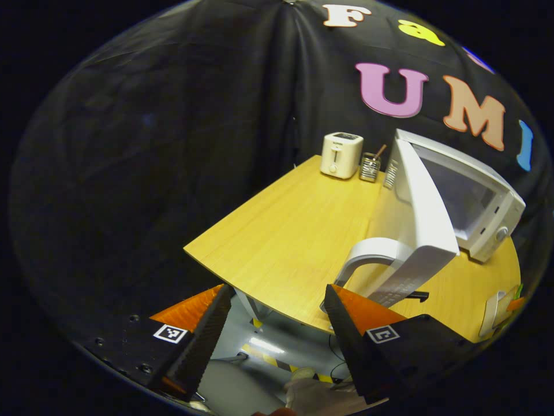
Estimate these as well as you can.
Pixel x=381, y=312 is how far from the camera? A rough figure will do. around 8 cm
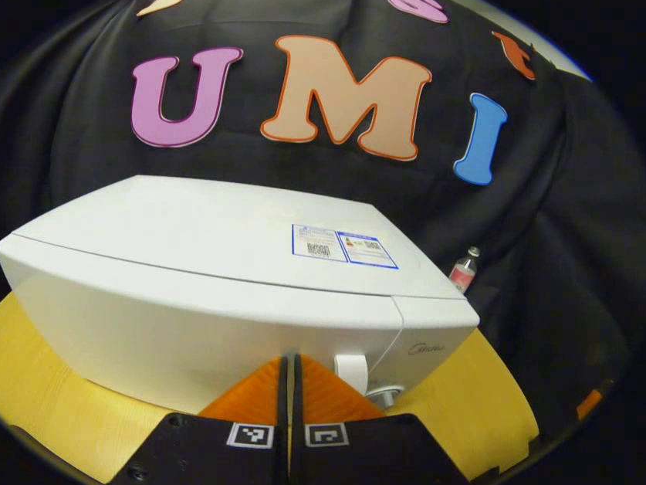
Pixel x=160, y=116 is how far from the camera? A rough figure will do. around 42 cm
